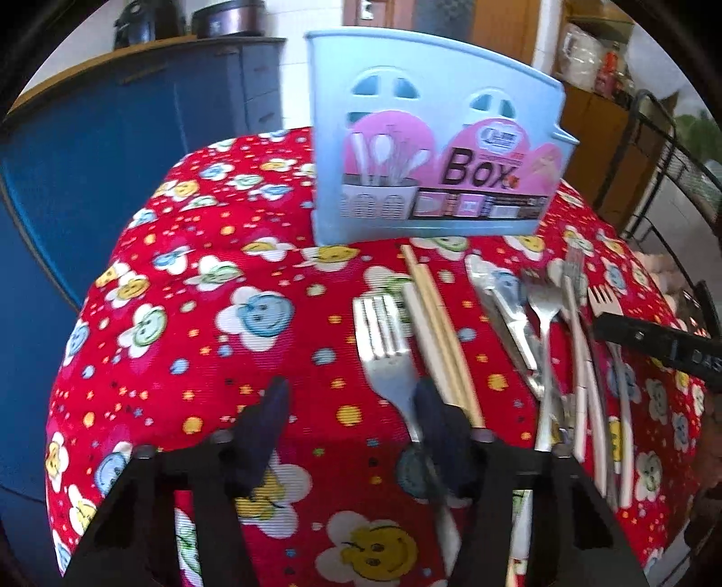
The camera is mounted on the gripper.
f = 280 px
Seen from the camera, which is farther off, the surface at <259, 109> or the wooden chopsticks near <436, 334>? The surface at <259, 109>
Which has the lower depth value, the surface at <323, 252> or the surface at <421, 284>? The surface at <421, 284>
how far away is the steel fork near <384, 343> from the camera in this shot
(in centimeters) 13.2 cm
